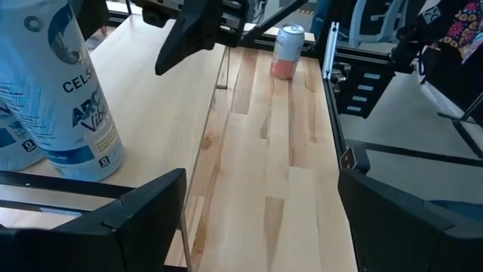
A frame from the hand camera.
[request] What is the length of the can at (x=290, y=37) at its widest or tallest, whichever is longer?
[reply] 12.8 centimeters.
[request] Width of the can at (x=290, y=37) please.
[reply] 6.2 centimeters.
